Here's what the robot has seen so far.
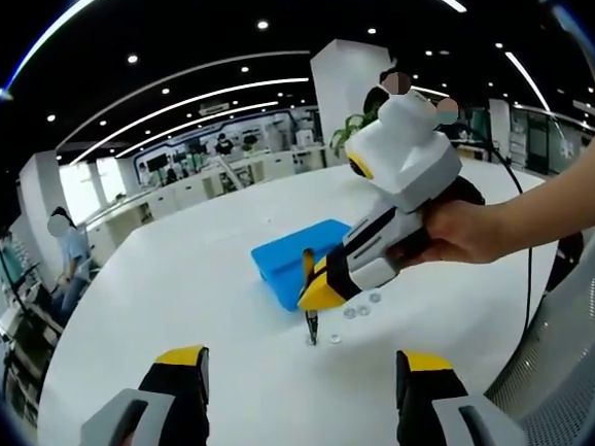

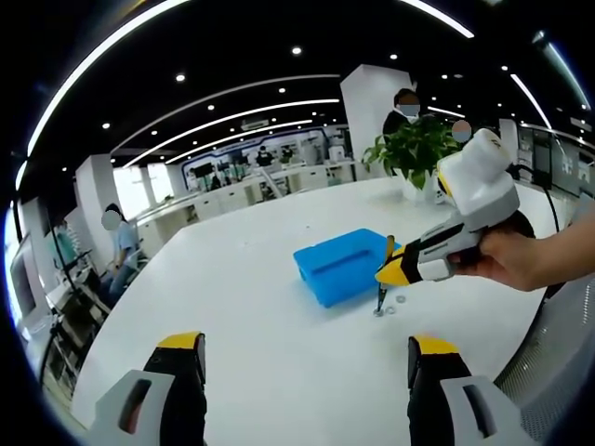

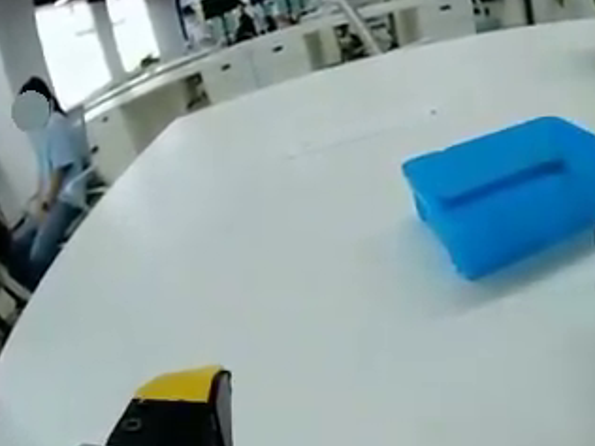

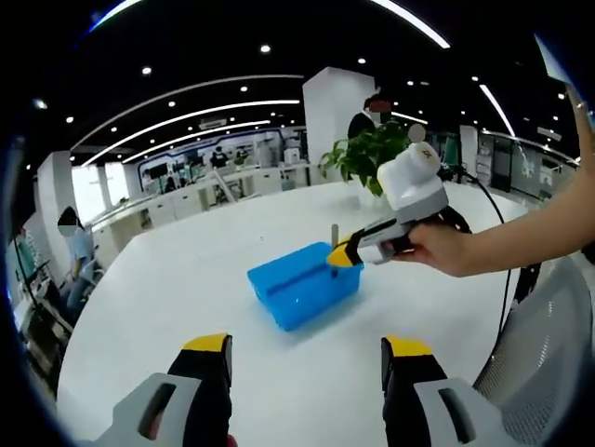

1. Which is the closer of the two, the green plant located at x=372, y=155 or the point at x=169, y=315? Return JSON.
{"estimate": "point at x=169, y=315"}
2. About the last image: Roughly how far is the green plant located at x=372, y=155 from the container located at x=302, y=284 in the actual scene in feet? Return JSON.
{"estimate_ft": 1.5}
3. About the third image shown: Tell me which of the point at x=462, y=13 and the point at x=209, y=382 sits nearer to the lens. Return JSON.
{"estimate": "point at x=209, y=382"}
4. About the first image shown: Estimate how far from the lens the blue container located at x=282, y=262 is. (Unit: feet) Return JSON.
{"estimate_ft": 1.2}
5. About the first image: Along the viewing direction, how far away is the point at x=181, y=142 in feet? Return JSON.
{"estimate_ft": 14.9}
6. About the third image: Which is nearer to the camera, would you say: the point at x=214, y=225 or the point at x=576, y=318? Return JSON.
{"estimate": "point at x=576, y=318"}
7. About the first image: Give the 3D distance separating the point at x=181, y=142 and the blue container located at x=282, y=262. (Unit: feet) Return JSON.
{"estimate_ft": 17.9}
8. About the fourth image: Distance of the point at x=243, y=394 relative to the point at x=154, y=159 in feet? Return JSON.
{"estimate_ft": 19.7}
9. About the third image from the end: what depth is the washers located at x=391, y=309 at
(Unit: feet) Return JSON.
{"estimate_ft": 0.9}
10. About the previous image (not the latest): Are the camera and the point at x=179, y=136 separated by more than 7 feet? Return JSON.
{"estimate": false}
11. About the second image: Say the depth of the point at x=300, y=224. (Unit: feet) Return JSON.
{"estimate_ft": 2.1}
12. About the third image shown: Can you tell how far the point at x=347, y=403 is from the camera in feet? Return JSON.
{"estimate_ft": 0.8}
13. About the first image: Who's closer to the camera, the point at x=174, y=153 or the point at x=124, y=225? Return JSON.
{"estimate": "point at x=124, y=225"}
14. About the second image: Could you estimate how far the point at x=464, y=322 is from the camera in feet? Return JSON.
{"estimate_ft": 0.6}
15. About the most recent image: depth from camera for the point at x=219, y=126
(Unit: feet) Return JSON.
{"estimate_ft": 13.6}
